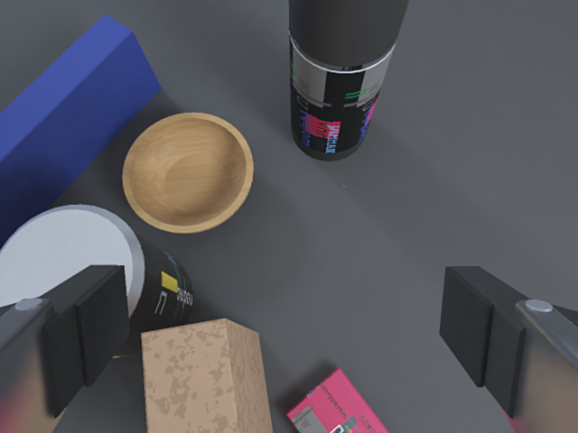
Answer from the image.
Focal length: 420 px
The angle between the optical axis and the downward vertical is 18°.
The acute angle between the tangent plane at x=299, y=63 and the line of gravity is 0°.
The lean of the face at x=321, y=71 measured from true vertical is 0°.
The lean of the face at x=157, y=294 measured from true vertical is 0°.
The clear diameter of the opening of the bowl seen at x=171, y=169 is 8.3 cm.
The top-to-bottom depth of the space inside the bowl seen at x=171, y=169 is 2.4 cm.
